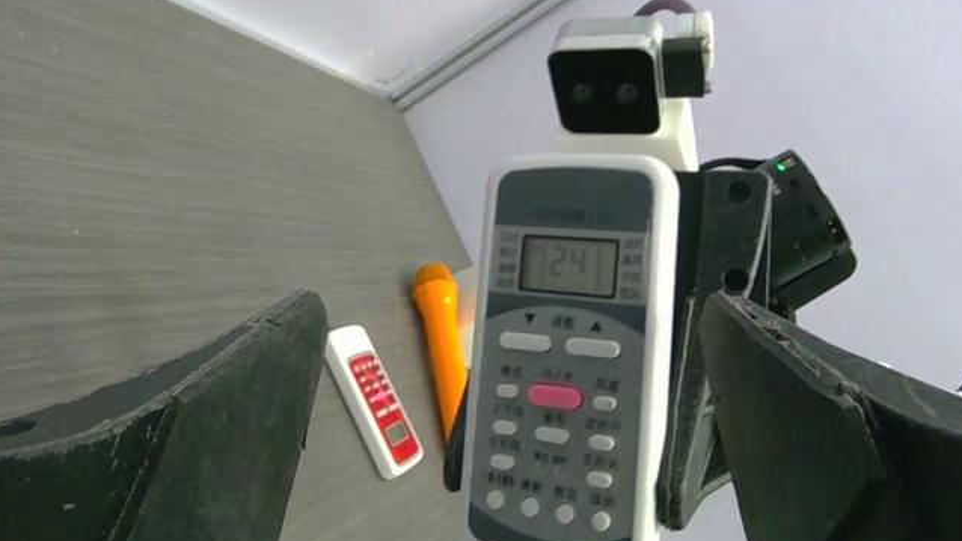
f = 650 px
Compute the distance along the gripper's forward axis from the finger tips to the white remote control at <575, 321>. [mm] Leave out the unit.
7
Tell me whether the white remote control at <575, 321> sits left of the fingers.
Nope.
